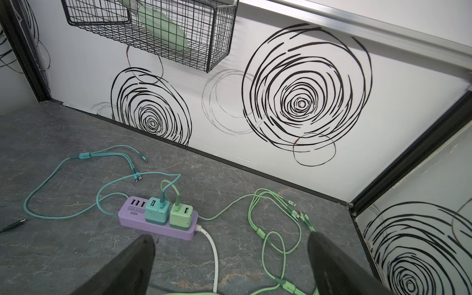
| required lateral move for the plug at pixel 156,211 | left |
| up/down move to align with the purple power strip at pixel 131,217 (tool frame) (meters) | 0.185 down |
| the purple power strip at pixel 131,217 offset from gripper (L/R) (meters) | 0.198 left |
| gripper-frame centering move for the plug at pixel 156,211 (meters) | 0.137 left / 0.156 down |
